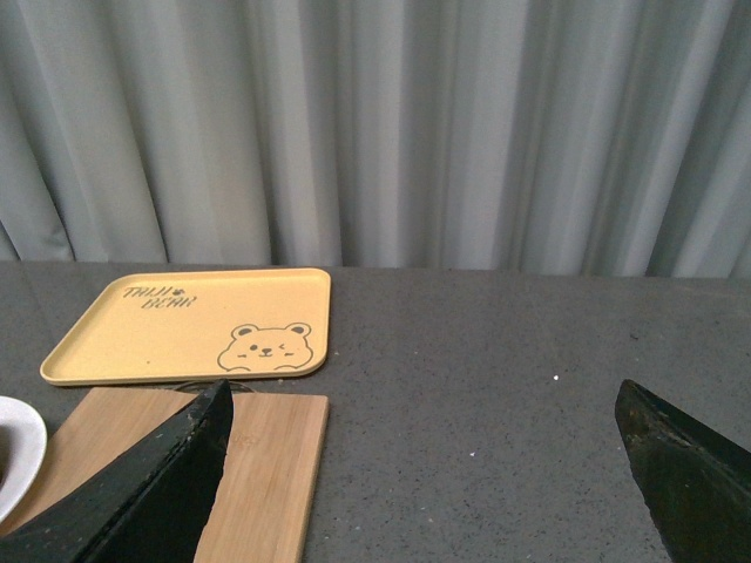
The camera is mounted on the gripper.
(1) up/down in my cam frame to face the board at pixel x=258, y=469
Solution: down
(2) Which way is the board at pixel x=258, y=469 from the gripper, left or right?
Solution: left
(3) How far in front of the end effector tip, along its axis, is the board at pixel x=258, y=469?
Solution: 16.8 cm
